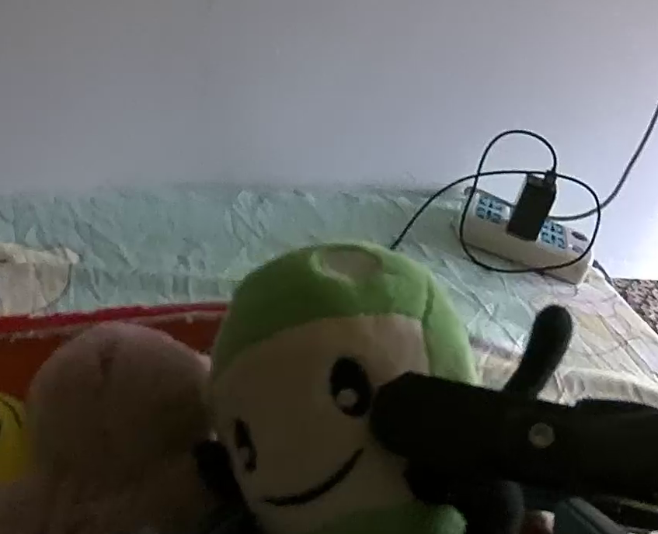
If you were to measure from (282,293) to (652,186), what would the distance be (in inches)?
37.87

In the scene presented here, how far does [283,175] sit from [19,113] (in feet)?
1.013

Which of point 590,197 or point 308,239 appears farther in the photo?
point 590,197

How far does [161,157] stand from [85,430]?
49.7cm

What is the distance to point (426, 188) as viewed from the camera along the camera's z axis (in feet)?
2.448

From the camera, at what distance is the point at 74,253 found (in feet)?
1.592

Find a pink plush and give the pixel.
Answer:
(116, 424)

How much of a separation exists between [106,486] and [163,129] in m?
0.504

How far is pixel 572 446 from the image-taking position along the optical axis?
3.51 inches

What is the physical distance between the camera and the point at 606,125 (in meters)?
0.779

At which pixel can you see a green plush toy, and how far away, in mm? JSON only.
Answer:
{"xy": [364, 462], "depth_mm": 117}

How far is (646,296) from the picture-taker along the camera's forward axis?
3.160 feet

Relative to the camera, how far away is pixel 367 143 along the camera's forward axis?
681 millimetres

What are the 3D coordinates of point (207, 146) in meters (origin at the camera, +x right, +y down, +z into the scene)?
(-0.134, -0.133, 0.614)

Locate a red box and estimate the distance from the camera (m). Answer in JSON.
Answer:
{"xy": [7, 331], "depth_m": 0.207}

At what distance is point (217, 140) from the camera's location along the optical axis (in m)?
0.616

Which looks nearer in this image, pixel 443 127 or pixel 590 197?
pixel 443 127

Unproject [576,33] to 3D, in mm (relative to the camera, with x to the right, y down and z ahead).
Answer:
(311, -324, 676)

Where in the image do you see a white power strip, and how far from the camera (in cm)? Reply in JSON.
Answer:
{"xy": [528, 237], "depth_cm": 62.7}

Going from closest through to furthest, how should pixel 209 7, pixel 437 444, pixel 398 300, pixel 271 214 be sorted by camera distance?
pixel 437 444 → pixel 398 300 → pixel 209 7 → pixel 271 214

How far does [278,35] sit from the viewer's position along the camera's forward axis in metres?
0.572
